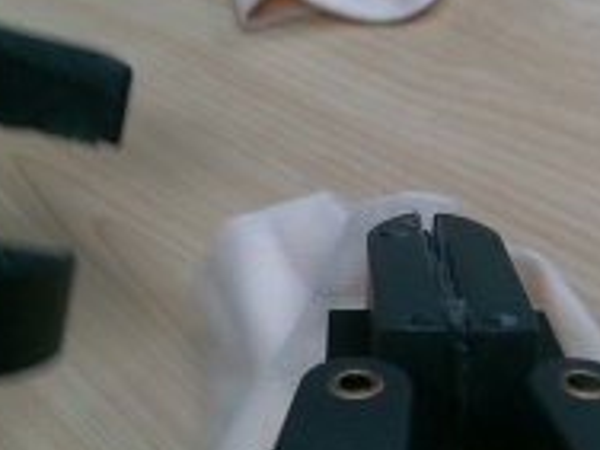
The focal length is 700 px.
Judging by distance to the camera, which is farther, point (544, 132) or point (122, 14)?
point (122, 14)

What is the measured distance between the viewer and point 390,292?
0.080 m

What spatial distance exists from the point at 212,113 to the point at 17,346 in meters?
0.155

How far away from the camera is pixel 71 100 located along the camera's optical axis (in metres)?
0.183

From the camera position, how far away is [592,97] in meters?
0.228

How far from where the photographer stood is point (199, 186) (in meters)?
0.229

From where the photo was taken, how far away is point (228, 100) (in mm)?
257

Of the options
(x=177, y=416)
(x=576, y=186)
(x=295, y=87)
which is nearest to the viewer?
(x=177, y=416)

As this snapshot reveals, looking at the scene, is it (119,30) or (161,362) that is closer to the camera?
(161,362)

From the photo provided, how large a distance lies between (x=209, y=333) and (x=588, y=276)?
10.4 centimetres

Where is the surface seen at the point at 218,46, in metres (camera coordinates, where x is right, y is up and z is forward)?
(-0.031, 0.071, 0.281)

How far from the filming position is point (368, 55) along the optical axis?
0.262 metres

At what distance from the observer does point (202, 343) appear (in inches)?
7.40

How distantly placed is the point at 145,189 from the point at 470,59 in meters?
0.125

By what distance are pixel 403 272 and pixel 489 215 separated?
0.127 metres

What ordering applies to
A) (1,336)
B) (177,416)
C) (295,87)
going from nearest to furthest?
(1,336)
(177,416)
(295,87)

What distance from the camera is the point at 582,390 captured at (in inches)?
2.60

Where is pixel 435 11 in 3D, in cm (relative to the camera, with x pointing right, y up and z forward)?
(5.5, 8.6, 27.6)

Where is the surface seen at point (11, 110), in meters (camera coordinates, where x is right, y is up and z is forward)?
(-0.072, 0.029, 0.182)

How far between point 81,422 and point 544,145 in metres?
0.157

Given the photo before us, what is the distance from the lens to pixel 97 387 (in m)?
0.185

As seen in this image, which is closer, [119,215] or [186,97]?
[119,215]

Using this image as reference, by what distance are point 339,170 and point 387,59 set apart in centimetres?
6.1
